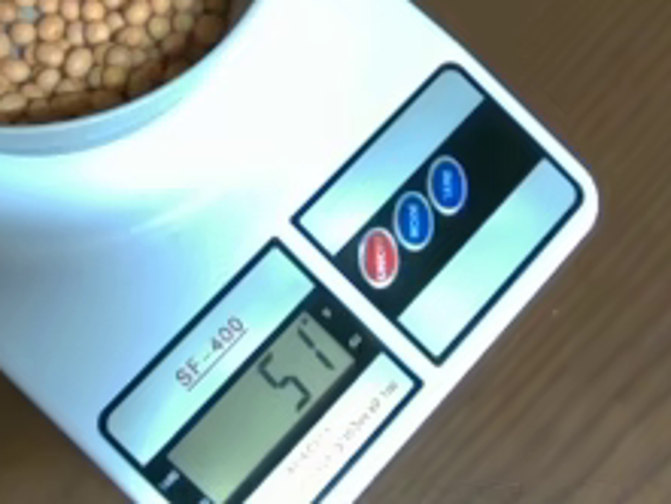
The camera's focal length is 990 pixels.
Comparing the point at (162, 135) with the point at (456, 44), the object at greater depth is the point at (456, 44).
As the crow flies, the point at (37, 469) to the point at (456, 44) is 16.6 centimeters.
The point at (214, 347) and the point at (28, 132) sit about 7.8 centimeters from each other.
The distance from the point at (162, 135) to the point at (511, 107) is 10.2 centimeters.
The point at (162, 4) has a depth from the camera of 24.2 centimeters.
